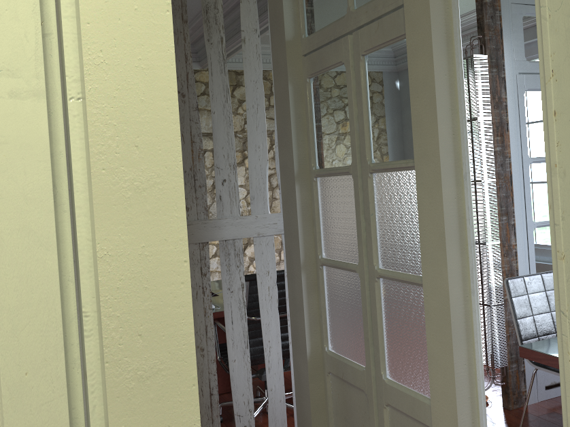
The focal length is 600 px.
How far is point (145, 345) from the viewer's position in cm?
66

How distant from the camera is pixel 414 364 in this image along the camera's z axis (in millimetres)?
2323

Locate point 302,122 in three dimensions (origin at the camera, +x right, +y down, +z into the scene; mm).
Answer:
(85, -450, 2945)

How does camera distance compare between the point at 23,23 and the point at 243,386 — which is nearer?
the point at 23,23

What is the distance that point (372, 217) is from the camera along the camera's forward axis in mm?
2490

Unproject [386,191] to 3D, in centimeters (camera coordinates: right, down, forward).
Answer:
(40, -9, 239)

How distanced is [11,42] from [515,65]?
385 cm

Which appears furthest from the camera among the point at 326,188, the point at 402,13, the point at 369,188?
the point at 326,188

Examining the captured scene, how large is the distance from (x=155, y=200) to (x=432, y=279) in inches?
59.5

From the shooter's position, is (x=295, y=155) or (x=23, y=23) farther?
(x=295, y=155)

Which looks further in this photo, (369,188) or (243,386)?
(243,386)

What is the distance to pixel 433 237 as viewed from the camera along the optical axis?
1992 mm

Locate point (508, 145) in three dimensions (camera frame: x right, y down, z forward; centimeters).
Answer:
(145, -44, 391)

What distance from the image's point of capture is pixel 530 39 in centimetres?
528

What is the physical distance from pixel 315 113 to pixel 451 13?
3.43ft

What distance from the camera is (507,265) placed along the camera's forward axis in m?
3.92

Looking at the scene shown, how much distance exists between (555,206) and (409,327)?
1373 millimetres

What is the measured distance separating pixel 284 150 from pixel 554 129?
6.76 feet

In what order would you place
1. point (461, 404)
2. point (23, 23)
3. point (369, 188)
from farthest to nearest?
point (369, 188), point (461, 404), point (23, 23)

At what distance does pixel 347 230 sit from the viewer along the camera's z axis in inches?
106

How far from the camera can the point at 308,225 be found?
2970mm

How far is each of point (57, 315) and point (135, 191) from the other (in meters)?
0.16

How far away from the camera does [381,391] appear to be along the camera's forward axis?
253 centimetres
